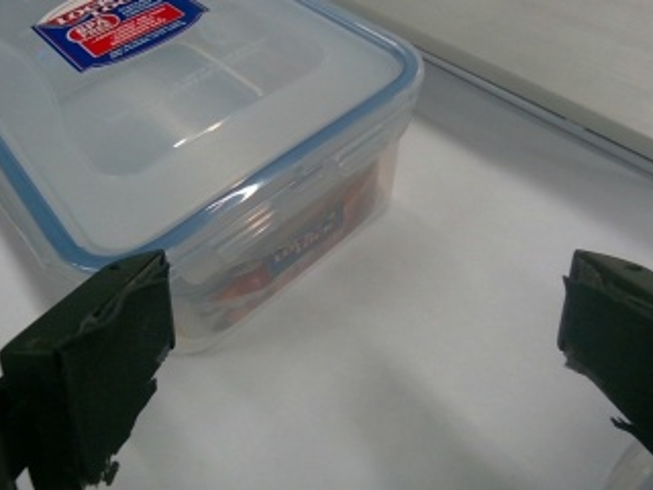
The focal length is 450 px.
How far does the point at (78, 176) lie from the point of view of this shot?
Somewhere near 12.7 centimeters.
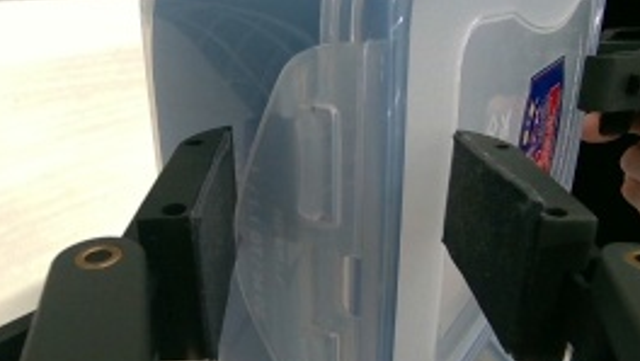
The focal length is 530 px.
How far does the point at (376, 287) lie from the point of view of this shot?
Somewhere near 11.6 centimeters.
